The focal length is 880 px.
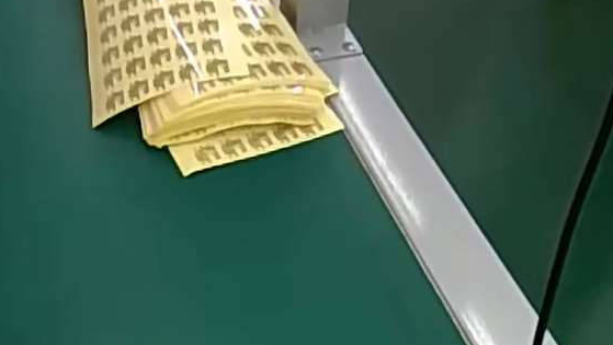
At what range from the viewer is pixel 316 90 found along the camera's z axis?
54.4cm

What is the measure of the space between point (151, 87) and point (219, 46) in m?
0.052

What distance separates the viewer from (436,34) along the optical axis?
3.782 ft

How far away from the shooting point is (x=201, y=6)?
1.909 ft

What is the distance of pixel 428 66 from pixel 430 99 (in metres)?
0.046

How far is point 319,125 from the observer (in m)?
0.540

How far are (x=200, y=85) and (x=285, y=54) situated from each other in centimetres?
6.8

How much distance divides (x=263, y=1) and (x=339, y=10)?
0.177 feet

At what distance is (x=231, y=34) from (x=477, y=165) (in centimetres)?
69.1

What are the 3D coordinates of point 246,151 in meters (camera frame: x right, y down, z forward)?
(-0.036, -0.013, 0.523)

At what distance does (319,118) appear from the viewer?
542 millimetres

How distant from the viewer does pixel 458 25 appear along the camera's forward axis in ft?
3.723

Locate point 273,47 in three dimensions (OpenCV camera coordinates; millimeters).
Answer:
(-21, -80, 564)

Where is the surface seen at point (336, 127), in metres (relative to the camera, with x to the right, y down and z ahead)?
(0.018, -0.028, 0.543)

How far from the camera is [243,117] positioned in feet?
1.726

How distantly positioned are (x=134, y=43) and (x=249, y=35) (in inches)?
2.96

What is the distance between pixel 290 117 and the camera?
537 mm

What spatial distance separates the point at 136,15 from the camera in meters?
0.586
